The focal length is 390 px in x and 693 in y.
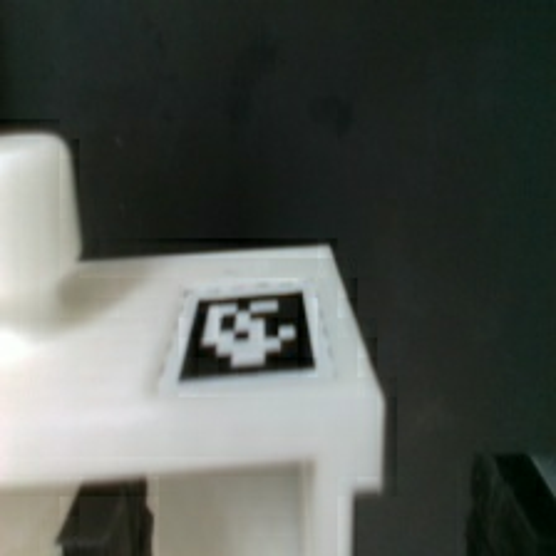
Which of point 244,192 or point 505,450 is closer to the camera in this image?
point 244,192

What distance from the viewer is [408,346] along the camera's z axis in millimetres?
151

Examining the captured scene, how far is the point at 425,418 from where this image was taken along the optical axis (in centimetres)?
15.7

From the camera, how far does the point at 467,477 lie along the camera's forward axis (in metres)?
0.163

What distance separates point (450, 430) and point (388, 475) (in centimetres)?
2.7

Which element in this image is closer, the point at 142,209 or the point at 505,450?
the point at 142,209

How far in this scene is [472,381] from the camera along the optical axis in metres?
0.155

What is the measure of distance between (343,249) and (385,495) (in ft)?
0.209

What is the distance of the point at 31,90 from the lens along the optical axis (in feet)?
0.421

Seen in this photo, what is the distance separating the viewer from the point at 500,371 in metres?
0.154

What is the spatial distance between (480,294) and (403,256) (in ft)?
0.103

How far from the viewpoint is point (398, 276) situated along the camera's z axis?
14.6 centimetres

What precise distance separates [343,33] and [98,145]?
8.5 cm

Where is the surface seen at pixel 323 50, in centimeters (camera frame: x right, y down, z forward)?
(1.4, -4.1, 13.0)

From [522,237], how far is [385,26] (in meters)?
0.068

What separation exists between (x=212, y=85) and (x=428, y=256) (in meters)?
0.085

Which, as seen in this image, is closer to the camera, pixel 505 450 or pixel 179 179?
pixel 179 179

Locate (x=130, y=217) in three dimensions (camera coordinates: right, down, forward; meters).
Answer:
(-0.053, -0.011, 0.137)

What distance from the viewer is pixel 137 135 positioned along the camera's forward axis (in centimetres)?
13.2

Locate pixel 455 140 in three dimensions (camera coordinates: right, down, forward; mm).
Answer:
(60, -26, 137)

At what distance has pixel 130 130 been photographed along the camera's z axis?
0.433ft
